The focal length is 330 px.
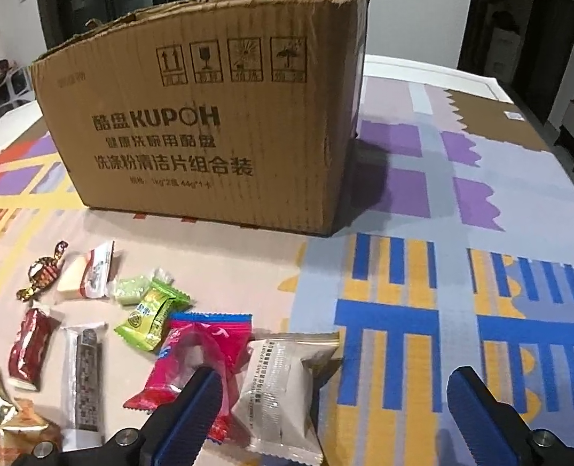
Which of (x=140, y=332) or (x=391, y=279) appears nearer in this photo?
(x=140, y=332)

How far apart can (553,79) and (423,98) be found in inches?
101.55

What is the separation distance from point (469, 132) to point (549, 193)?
11.9 centimetres

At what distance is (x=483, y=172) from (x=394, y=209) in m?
0.118

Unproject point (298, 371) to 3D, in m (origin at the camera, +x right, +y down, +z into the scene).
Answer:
(0.004, 0.059, 0.132)

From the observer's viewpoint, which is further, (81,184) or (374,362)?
(81,184)

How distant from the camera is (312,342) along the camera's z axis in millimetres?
152

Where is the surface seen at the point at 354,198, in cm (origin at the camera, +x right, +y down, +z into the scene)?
(5.2, -2.7, 25.1)

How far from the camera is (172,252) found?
0.743ft

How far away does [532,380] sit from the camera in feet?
0.445

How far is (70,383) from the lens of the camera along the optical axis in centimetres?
14.4

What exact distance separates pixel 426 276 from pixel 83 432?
226mm

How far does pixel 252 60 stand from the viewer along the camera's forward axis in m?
0.141

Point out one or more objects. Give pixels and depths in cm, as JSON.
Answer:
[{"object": "pink pack", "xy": [193, 357], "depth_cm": 14.4}, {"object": "white pack", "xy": [284, 400], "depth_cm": 12.4}]

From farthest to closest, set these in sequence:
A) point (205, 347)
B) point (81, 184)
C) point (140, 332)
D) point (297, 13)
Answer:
point (81, 184), point (140, 332), point (205, 347), point (297, 13)

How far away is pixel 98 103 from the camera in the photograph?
179mm

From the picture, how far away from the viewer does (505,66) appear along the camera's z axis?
246.4cm

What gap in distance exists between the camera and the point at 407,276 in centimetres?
19.6
